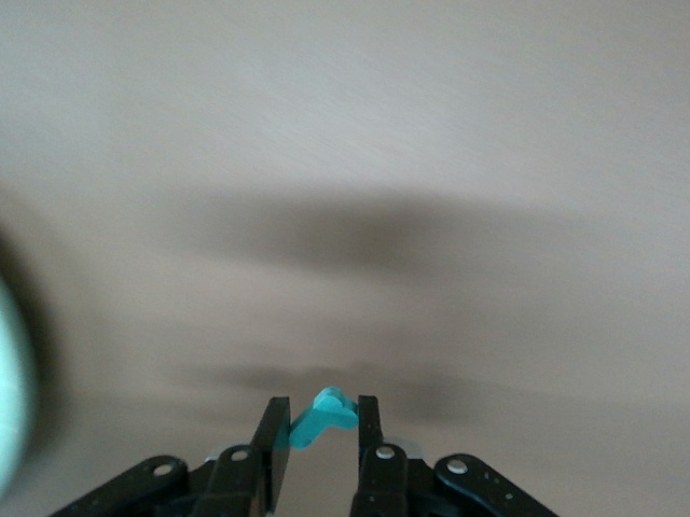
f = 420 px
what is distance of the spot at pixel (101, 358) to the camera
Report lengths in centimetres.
19.9

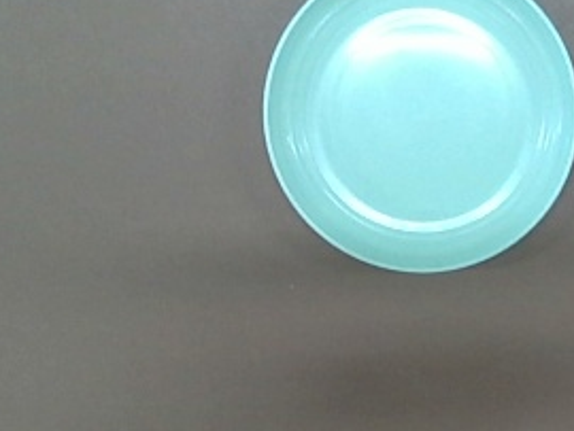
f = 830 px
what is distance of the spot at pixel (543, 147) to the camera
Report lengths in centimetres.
51.0

